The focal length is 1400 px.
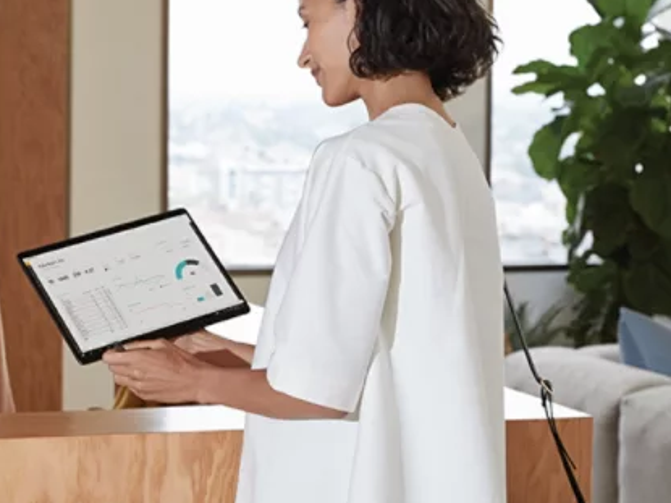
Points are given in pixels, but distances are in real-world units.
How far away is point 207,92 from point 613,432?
111 inches

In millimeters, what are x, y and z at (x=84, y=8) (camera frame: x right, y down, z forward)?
(-1070, -1038, 5906)

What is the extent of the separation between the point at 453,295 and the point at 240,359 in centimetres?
54

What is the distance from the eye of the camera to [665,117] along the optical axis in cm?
633

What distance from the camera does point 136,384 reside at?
1756 mm

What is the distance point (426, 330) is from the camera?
1.57 meters

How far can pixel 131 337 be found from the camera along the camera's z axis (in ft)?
5.94

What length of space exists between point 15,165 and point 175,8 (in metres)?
3.44

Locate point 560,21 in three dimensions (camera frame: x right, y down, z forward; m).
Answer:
(1.08, -1.11, 6.84)

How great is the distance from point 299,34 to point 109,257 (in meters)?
4.47

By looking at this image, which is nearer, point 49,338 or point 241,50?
point 49,338

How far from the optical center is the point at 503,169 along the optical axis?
6818 millimetres

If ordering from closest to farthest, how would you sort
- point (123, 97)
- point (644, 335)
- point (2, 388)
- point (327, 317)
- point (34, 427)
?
point (327, 317) → point (34, 427) → point (2, 388) → point (644, 335) → point (123, 97)

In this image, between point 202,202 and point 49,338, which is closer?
point 49,338

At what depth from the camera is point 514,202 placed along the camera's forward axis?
6878mm

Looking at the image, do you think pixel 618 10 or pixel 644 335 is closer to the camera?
pixel 644 335

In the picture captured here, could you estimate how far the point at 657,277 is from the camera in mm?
6378

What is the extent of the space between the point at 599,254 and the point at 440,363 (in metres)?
4.97

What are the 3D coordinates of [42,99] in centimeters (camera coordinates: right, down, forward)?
(-61, -32, 286)

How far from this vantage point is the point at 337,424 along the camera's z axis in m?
1.62

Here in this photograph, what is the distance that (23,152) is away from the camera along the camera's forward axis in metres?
2.83

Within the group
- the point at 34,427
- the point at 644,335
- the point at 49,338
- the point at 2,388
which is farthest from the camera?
the point at 644,335

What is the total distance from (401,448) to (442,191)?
0.96 feet
